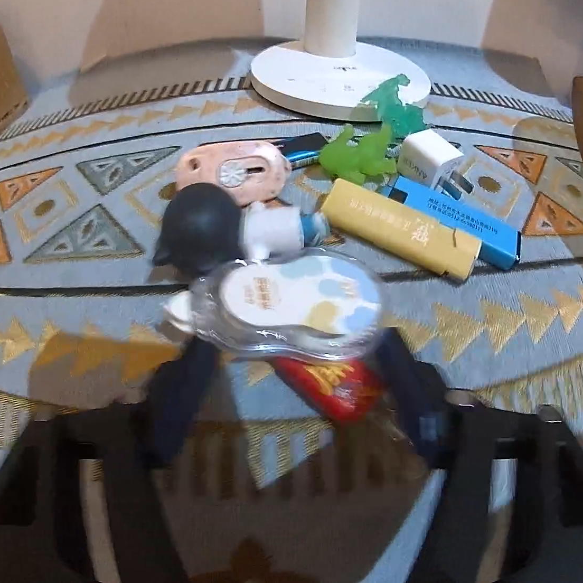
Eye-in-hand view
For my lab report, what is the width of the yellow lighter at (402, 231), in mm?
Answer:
The yellow lighter at (402, 231) measures 23 mm across.
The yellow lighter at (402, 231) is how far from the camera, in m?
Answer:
From the lens, the yellow lighter at (402, 231) is about 0.141 m away.
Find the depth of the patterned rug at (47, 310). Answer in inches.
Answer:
The estimated depth of the patterned rug at (47, 310) from the camera is 5.0 in.
